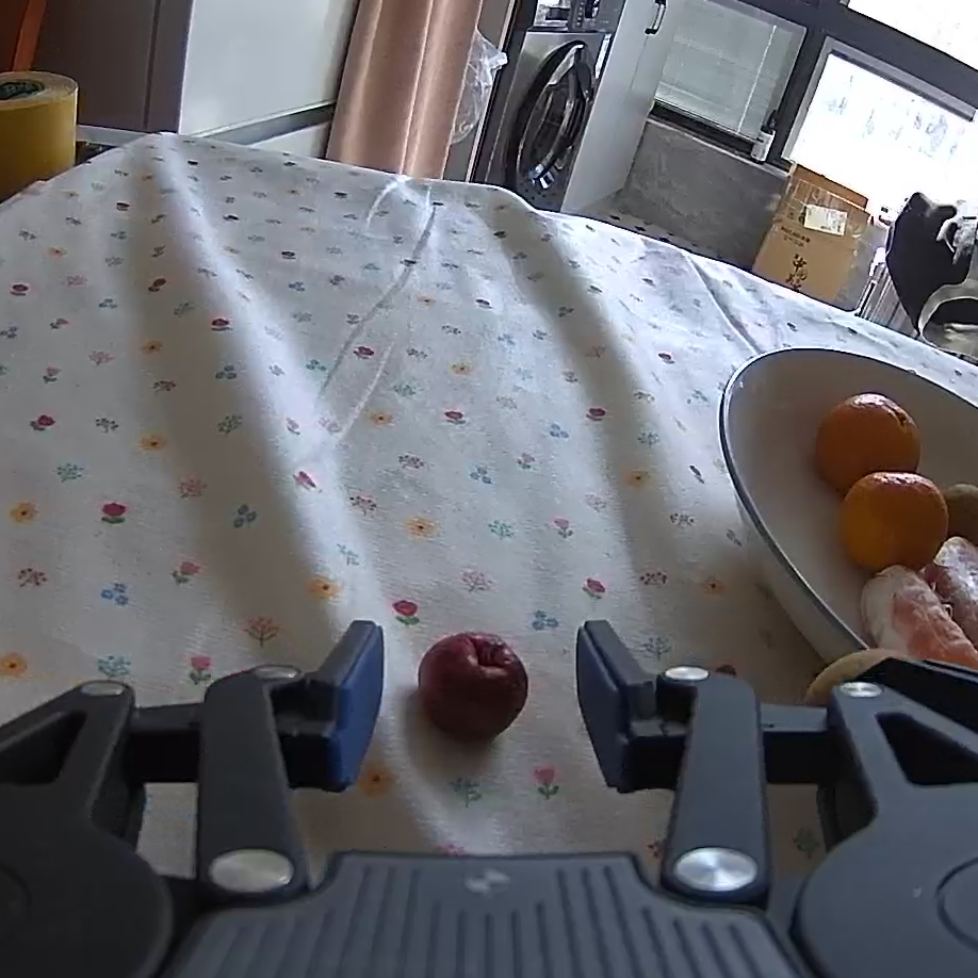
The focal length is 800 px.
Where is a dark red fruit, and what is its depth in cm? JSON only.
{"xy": [471, 680], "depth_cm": 16.6}
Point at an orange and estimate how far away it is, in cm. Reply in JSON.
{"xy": [892, 511], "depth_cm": 23.1}
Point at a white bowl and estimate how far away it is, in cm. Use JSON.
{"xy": [779, 396], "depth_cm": 27.5}
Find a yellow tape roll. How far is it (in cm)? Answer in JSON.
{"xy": [10, 127], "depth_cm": 30.4}
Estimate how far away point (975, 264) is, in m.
1.005
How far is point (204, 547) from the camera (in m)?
0.194
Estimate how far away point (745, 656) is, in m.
0.207
